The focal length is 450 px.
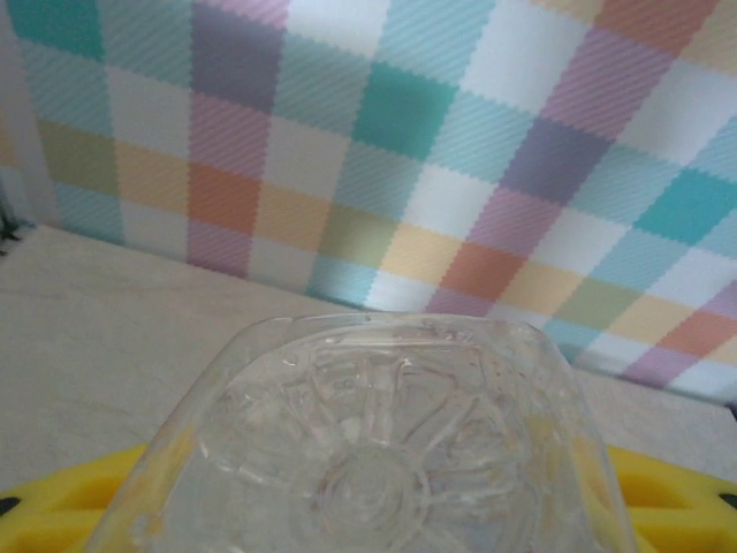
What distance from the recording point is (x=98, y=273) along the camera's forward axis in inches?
23.09

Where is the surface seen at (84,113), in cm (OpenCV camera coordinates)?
(-31.0, -18.4, 50.1)

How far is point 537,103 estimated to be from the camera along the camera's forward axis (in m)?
0.448

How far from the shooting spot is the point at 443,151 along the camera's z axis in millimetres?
494

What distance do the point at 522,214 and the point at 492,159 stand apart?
8.7 centimetres

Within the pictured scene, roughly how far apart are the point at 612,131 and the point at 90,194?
2.034ft

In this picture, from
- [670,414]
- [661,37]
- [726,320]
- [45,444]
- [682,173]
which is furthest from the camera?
[670,414]

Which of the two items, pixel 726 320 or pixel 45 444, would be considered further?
pixel 726 320

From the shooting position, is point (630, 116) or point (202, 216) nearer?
point (630, 116)

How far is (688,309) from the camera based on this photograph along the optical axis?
0.623 metres

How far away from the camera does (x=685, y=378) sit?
73.0 centimetres

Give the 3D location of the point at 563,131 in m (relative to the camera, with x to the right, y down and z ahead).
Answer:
(0.209, -0.152, 0.466)

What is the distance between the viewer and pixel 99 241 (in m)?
0.623

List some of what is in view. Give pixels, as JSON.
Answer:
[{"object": "clear bottle", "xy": [369, 460]}]

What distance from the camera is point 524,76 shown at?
43.2 cm

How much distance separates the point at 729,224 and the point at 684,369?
11.61 inches

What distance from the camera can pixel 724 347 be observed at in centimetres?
66.9

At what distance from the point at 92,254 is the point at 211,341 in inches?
8.29
